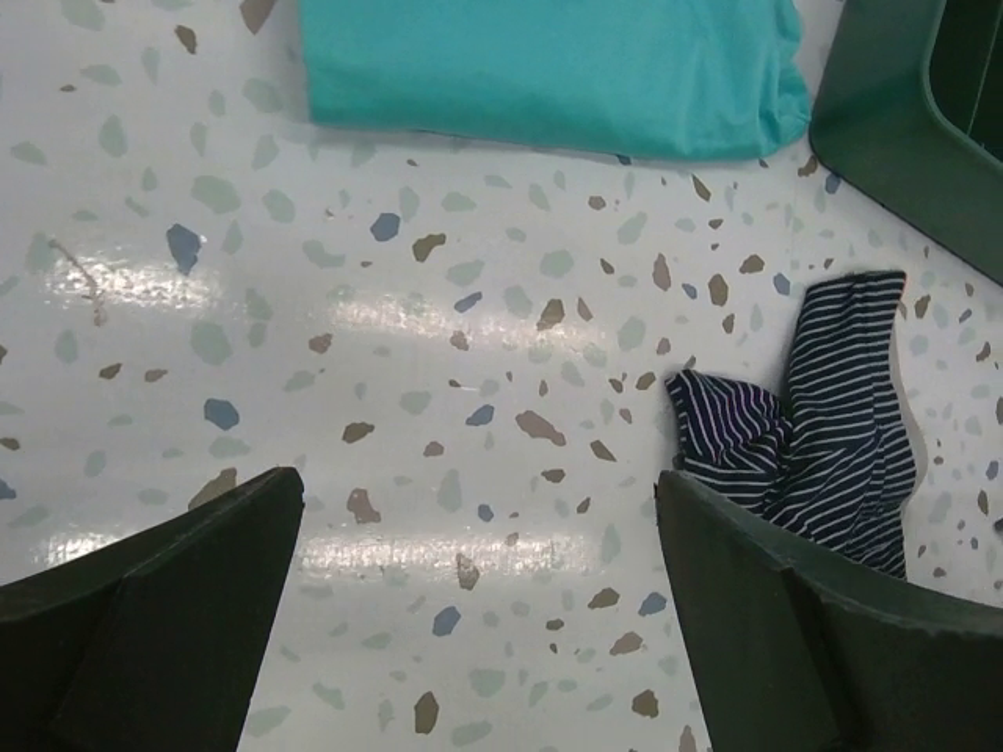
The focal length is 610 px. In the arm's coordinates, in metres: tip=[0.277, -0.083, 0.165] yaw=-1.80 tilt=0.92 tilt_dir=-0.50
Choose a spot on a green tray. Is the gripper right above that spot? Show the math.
Green tray: pixel (906, 121)
Spot straight below the gripper: (383, 442)
Offset right in the image ~ 0.264 m
Offset up in the image ~ 0.170 m
Image right, in the arm's axes = (cos(yaw), sin(yaw)) = (cos(-1.80), sin(-1.80)) = (-0.227, -0.974)
Image up, in the arm's axes = (-sin(yaw), cos(yaw)) = (0.974, -0.227)
Move = offset right * image right + offset up * image up = 0.264 * (-0.227, -0.974) + 0.170 * (0.974, -0.227) = (0.106, -0.296) m
Target = tip + move = (0.277, -0.083) + (0.106, -0.296) = (0.383, -0.379) m
Distance to move = sqrt(0.106**2 + (-0.296)**2) = 0.314 m
Lined up (within 0.02 m)? 0.314 >= 0.02, so no
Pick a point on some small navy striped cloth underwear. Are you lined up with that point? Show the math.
Small navy striped cloth underwear: pixel (820, 461)
Spot straight below the gripper: (383, 442)
Offset right in the image ~ 0.261 m
Offset up in the image ~ -0.016 m
Image right, in the arm's axes = (cos(yaw), sin(yaw)) = (cos(-1.80), sin(-1.80)) = (-0.227, -0.974)
Image up, in the arm's axes = (-sin(yaw), cos(yaw)) = (0.974, -0.227)
Move = offset right * image right + offset up * image up = 0.261 * (-0.227, -0.974) + (-0.016) * (0.974, -0.227) = (-0.075, -0.251) m
Target = tip + move = (0.277, -0.083) + (-0.075, -0.251) = (0.202, -0.334) m
Distance to move = sqrt((-0.075)**2 + (-0.251)**2) = 0.262 m
Lined up (within 0.02 m)? 0.262 >= 0.02, so no
